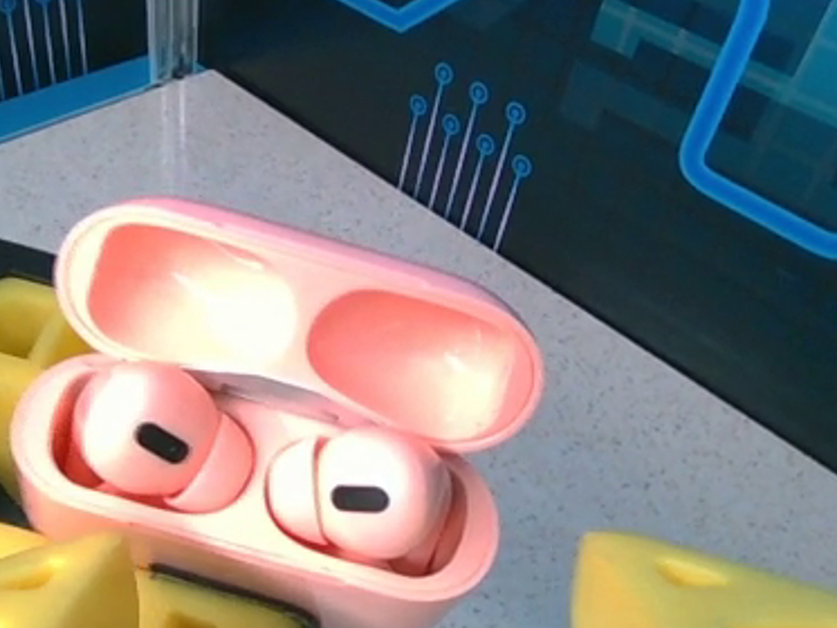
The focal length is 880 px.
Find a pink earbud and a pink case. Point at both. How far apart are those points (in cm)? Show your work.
Pink earbud: pixel (153, 436), depth: about 10.0 cm
Pink case: pixel (315, 335), depth: about 10.9 cm
Difference in the image plane: about 2.1 cm
Depth difference = 10.9 - 10.0 = 0.9 cm
Total distance = sqrt(difference in the image plane^2 + depth difference^2) = sqrt(2.1^2 + 0.9^2) = 2.3 cm
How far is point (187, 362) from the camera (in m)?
0.110
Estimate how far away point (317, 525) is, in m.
0.102
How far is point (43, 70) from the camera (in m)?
0.874
